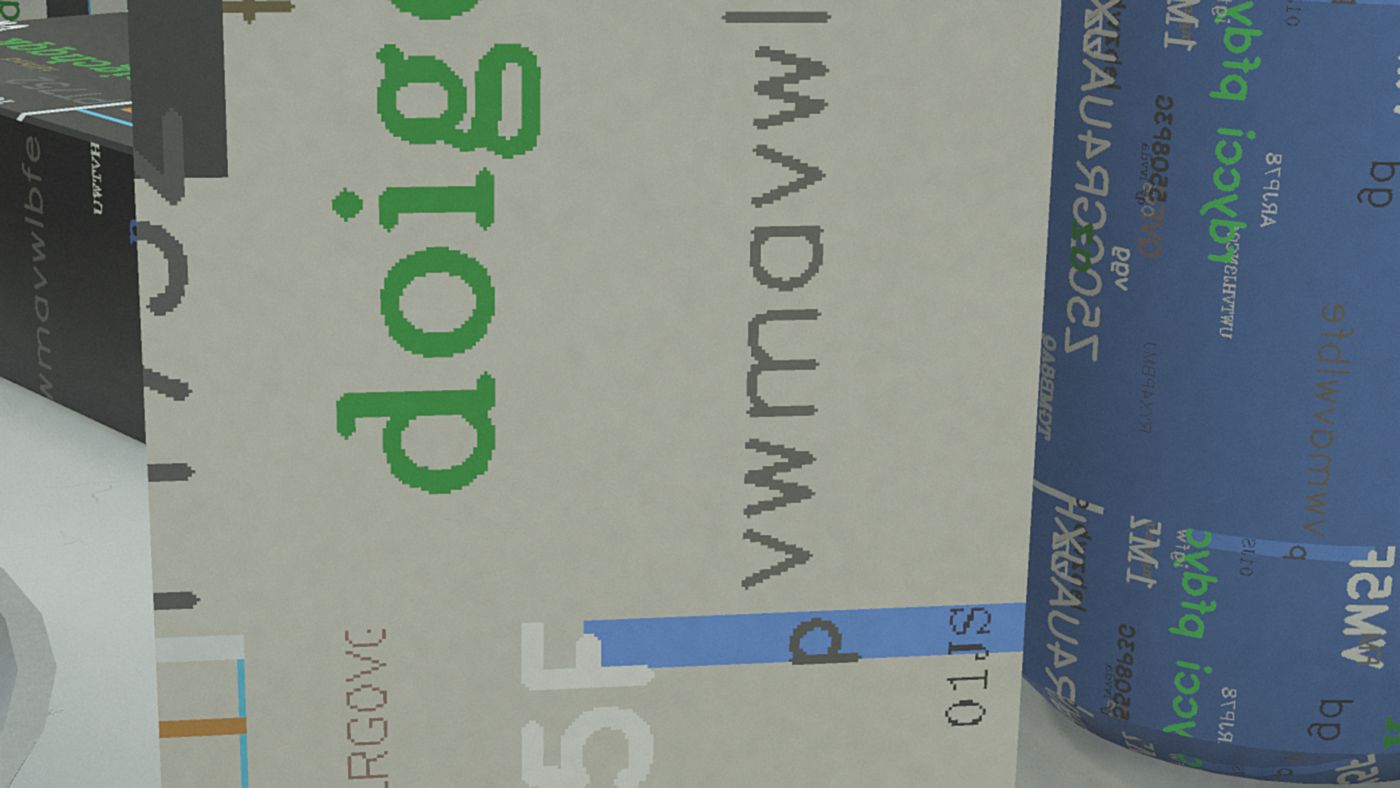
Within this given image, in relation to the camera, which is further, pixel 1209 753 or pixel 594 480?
pixel 1209 753

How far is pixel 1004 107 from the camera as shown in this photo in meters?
0.18

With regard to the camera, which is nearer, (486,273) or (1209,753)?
(486,273)

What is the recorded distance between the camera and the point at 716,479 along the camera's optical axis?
186 mm

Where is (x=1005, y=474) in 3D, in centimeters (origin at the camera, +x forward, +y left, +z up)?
(19.0, -2.3, -0.6)

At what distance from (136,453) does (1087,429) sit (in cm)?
15.3

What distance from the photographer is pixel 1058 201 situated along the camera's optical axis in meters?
0.25

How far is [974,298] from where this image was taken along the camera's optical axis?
0.19m

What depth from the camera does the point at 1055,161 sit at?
24.6 cm

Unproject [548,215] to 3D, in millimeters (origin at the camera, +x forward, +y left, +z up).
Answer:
(179, 11, 13)

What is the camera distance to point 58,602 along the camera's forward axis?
0.29 meters

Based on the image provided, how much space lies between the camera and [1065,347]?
24.8 cm

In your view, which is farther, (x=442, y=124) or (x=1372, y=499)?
(x=1372, y=499)

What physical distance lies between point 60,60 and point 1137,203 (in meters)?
0.23

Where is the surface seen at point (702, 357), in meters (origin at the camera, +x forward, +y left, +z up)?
(0.183, 0.000, 0.003)

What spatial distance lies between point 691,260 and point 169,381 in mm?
38

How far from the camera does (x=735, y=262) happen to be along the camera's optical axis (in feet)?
0.60

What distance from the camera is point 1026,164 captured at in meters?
0.18

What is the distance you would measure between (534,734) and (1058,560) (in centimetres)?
8.1

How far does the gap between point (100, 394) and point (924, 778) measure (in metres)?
0.19

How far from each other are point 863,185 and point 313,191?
0.129 feet
